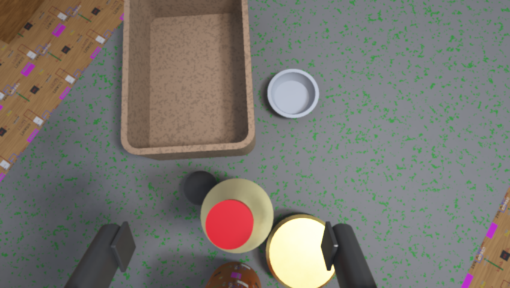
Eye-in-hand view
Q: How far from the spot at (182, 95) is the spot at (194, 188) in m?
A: 0.133 meters.
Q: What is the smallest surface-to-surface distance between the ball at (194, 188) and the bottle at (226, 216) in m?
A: 0.006 meters.
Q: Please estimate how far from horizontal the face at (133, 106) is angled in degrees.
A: 90 deg.
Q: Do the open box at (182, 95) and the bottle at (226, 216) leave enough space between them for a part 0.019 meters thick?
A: Yes.
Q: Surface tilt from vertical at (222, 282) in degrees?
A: 0 deg.
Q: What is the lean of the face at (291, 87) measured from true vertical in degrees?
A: 90 deg.
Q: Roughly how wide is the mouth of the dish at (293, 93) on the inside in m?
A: 0.058 meters.
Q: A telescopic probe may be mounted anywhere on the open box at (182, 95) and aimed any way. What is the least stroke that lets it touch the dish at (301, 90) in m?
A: 0.019 meters.
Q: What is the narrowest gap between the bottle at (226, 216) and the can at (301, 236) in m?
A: 0.013 meters.
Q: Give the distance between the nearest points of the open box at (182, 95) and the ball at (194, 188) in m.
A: 0.018 meters.
